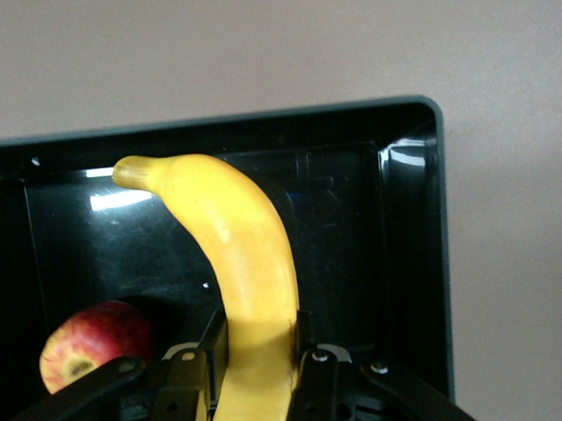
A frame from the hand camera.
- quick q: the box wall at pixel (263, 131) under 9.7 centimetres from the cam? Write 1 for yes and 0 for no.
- 0
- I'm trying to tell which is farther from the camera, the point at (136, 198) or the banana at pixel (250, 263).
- The point at (136, 198), by depth.
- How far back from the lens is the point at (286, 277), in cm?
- It's about 14.7 centimetres away.
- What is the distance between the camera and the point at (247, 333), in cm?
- Maybe 14.2 centimetres.
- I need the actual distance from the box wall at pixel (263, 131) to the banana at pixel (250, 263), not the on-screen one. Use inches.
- The distance is about 3.9 inches.
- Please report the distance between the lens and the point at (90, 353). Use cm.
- Approximately 22.9 centimetres.
